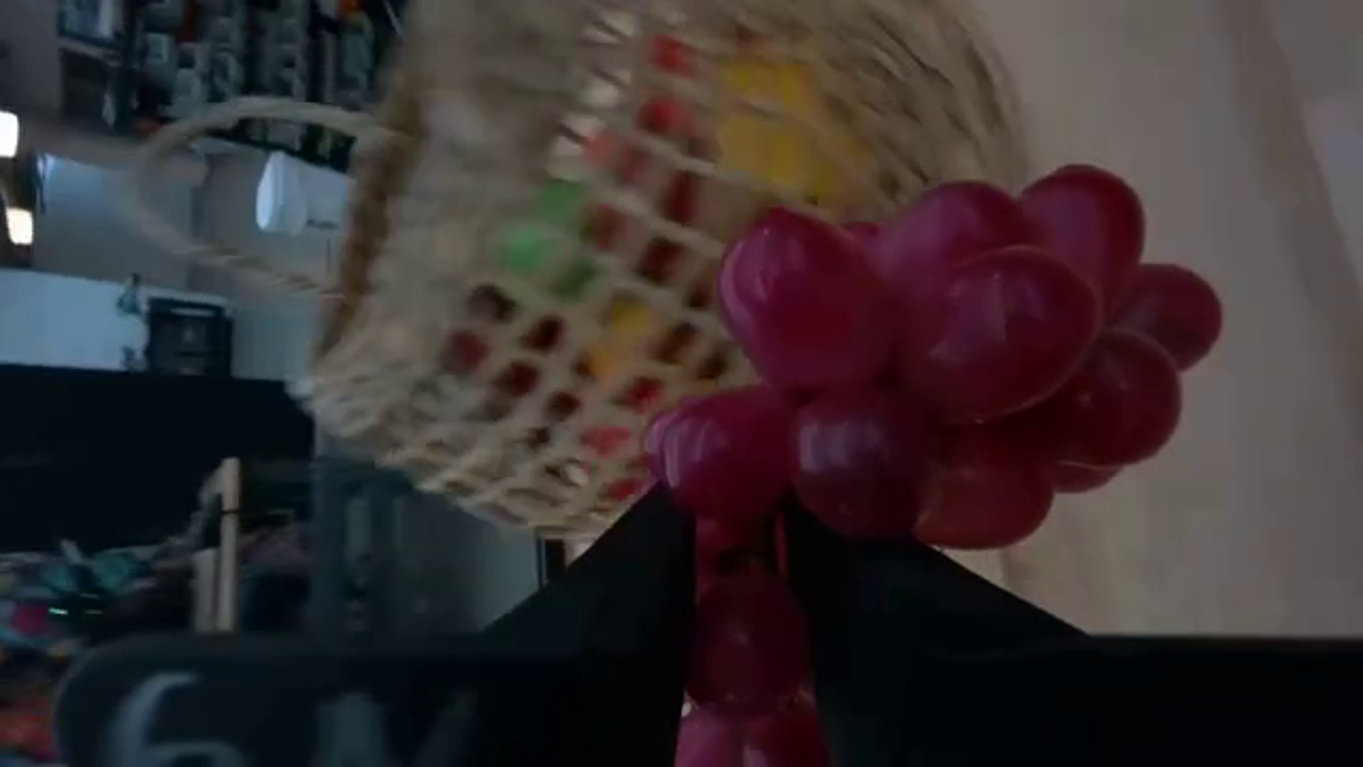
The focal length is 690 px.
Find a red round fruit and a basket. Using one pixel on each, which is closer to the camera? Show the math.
Red round fruit: pixel (1002, 329), depth ≈ 7.9 cm
Basket: pixel (588, 131), depth ≈ 23.3 cm
Comparison: 7.9 < 23.3
Answer: red round fruit
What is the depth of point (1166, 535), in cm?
26.5
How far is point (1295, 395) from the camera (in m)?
0.24
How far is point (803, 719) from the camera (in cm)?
9.2
